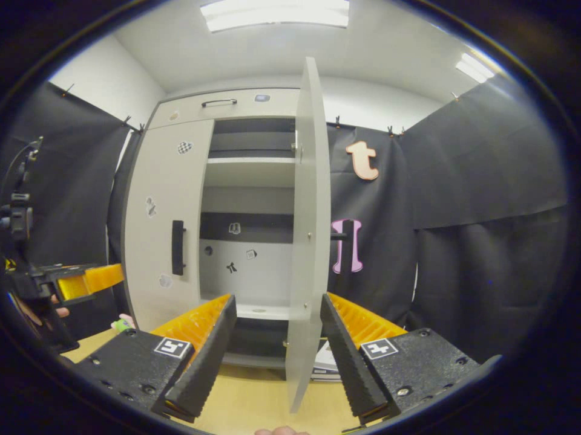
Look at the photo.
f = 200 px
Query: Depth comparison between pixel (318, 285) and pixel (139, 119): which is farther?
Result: pixel (139, 119)
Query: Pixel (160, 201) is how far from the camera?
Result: approximately 43.2 cm
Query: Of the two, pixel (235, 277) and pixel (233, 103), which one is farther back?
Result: pixel (235, 277)
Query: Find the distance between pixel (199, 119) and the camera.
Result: approximately 47.3 cm
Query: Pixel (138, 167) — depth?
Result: approximately 43.7 cm
